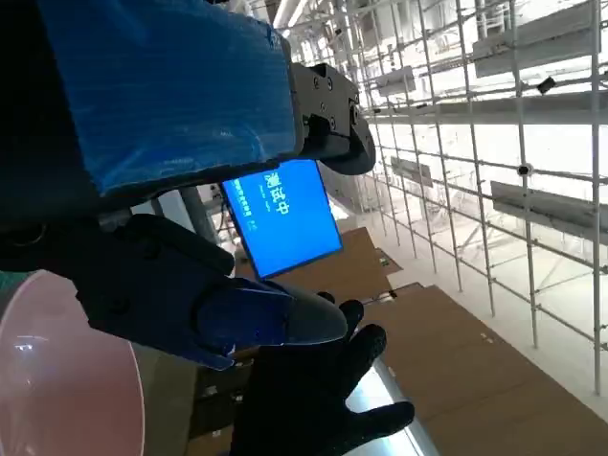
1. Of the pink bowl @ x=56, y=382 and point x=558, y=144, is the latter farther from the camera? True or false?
true
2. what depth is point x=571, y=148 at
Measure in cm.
Around 274.3 centimetres.
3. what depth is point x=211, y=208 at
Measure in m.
I'd say 1.489 metres.
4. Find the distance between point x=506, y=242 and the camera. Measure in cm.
About 378.9 centimetres.
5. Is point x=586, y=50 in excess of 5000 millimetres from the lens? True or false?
false
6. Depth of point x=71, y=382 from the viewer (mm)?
It's 307 millimetres away.
